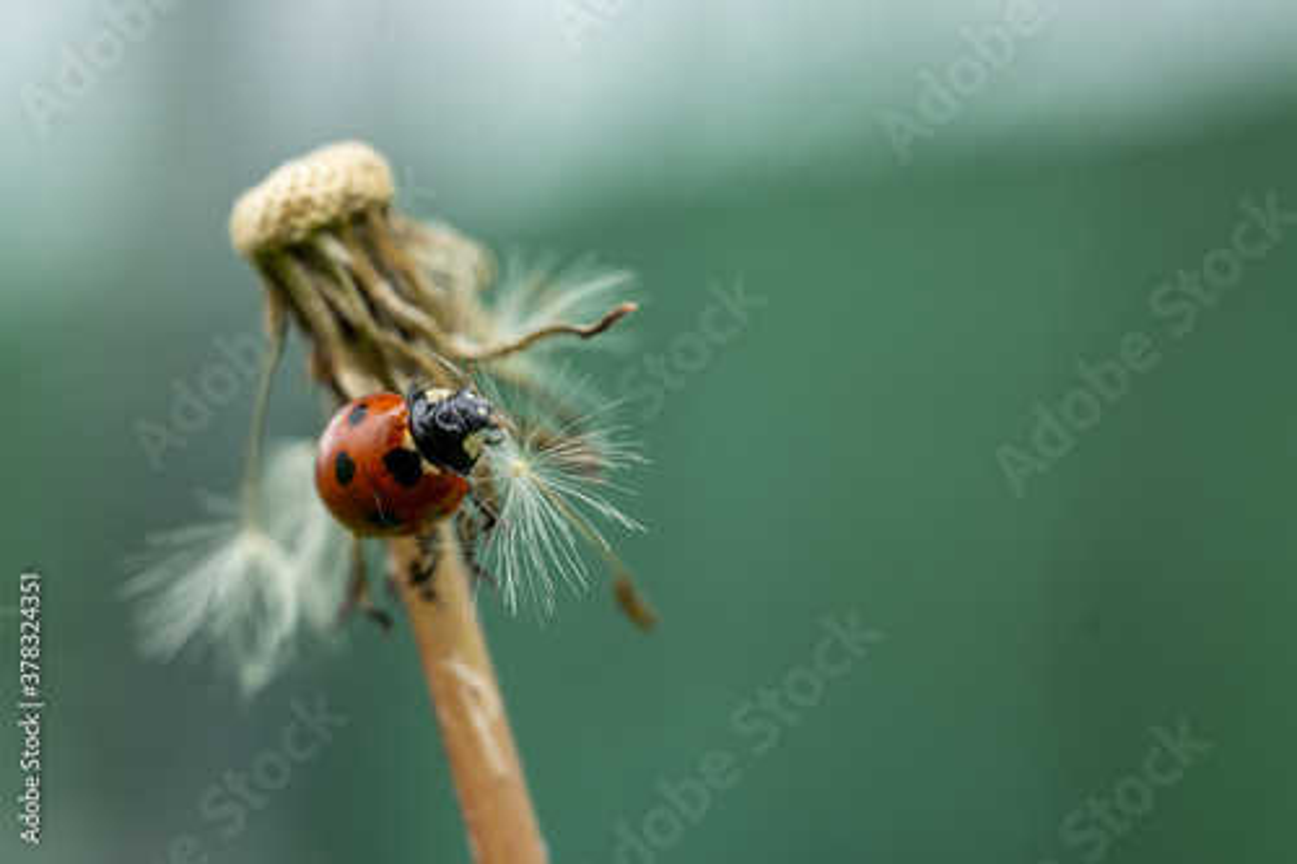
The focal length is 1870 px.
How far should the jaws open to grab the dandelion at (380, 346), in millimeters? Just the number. 19
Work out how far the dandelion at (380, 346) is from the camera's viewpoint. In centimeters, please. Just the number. 7.1
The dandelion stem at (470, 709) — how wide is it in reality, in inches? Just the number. 0.1
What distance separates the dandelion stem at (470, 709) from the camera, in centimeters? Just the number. 6.9
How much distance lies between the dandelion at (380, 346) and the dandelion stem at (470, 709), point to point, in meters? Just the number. 0.014
